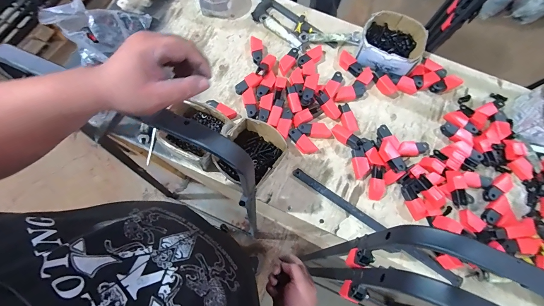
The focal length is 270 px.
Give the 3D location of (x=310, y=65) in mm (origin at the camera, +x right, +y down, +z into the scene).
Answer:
(112, -256, 796)

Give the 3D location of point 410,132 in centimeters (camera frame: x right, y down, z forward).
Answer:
(39.2, -5.8, 76.7)

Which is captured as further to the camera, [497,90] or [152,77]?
[497,90]

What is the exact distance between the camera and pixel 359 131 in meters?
0.75

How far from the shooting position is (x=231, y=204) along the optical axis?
1.44 metres

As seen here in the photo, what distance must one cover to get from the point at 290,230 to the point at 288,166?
779 millimetres

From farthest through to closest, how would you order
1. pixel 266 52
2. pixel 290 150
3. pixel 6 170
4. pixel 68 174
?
pixel 68 174, pixel 266 52, pixel 290 150, pixel 6 170

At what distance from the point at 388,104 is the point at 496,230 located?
41.1 cm

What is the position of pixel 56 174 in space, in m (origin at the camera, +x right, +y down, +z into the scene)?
(-1.190, 0.120, 1.497)

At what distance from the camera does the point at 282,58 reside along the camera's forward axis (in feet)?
2.60

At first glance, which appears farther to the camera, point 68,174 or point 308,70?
point 68,174

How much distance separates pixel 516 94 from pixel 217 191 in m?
1.28

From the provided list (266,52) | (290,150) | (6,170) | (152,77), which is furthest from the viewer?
(266,52)

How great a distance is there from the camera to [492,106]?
2.579ft

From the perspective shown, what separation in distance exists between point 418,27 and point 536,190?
0.55m

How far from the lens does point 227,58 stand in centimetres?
81.3

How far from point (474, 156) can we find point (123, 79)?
0.83m

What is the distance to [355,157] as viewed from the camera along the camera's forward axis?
712 millimetres

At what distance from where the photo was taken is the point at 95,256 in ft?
0.82

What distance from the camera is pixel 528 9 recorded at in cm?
202.2

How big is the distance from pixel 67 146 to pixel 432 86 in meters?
1.82

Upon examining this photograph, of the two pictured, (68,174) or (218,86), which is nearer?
(218,86)

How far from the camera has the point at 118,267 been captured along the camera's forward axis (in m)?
0.25
